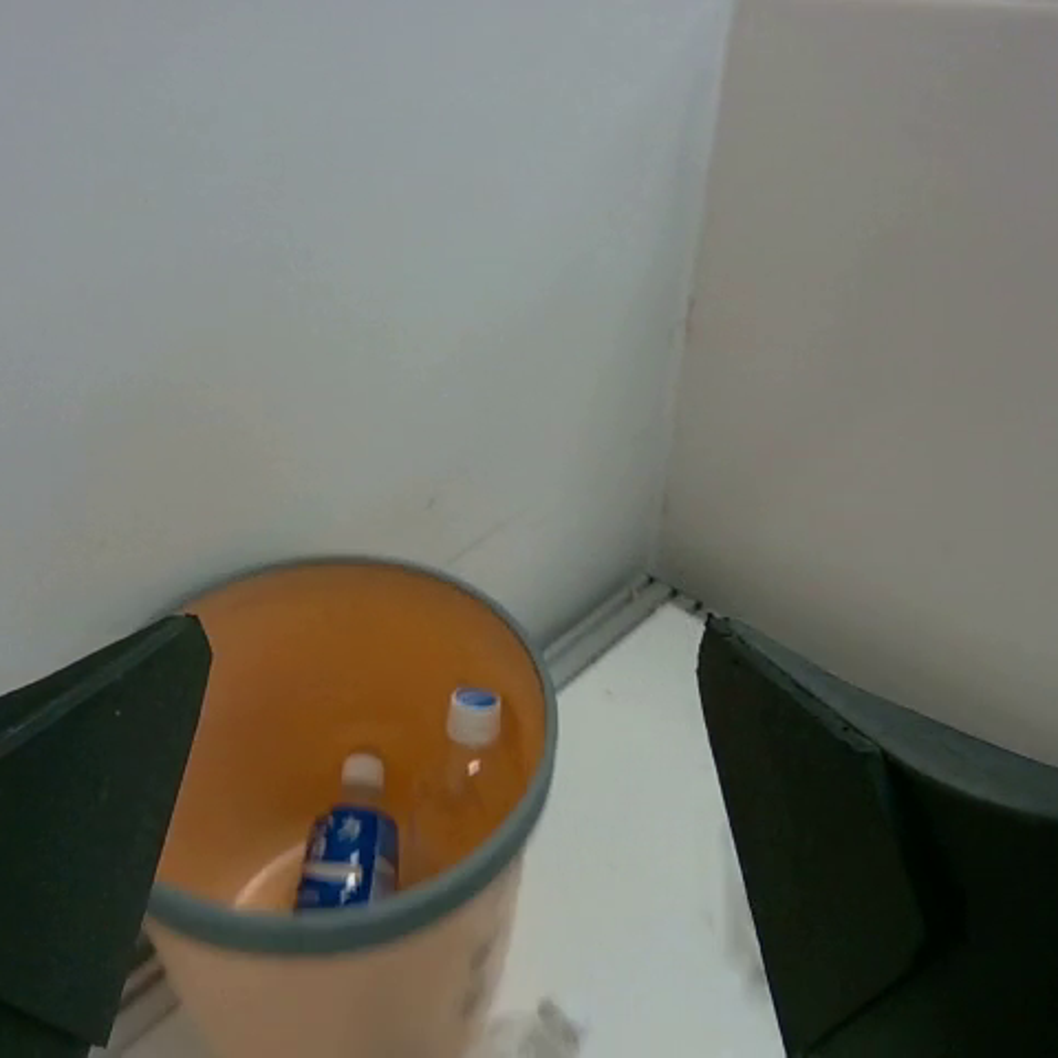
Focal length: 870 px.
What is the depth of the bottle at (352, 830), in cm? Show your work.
Actual size ≈ 5.5 cm
Edge pixels: (311, 830), (397, 830)
Size in pixels = 397 - 311 = 86 px
Depth = focal length * actual size / size in pixels = 870 * 5.5 / 86 = 55.6 cm
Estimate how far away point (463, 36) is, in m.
0.498
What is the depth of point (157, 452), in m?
0.460
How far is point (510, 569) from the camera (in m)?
0.761
